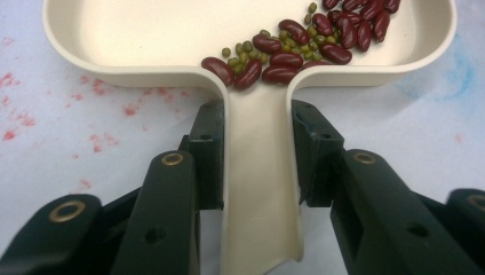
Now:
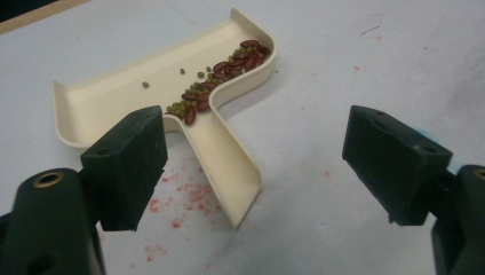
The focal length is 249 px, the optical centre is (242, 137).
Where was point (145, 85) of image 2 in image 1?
out of view
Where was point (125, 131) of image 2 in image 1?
on the gripper
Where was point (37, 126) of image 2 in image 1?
out of view
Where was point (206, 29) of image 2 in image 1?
out of view
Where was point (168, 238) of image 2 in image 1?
[120, 126]
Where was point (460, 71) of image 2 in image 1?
out of view
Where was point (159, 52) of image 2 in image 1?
out of view
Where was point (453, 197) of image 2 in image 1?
on the gripper
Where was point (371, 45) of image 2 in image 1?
out of view
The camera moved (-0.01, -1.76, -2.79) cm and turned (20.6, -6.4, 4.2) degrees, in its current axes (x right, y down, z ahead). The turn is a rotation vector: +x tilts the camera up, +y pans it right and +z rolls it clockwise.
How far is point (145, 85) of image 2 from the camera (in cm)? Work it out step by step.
In image 1: out of view, so can't triangulate
Depth by eye ≈ 21.1 cm
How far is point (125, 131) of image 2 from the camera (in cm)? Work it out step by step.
In image 1: it moves with the camera, so can't triangulate
Depth by eye ≈ 8.2 cm
